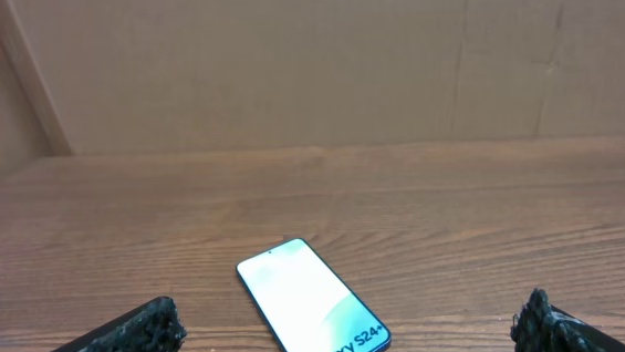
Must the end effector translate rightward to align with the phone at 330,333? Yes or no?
No
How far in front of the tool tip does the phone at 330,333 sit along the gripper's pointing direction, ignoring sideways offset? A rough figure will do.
13 cm
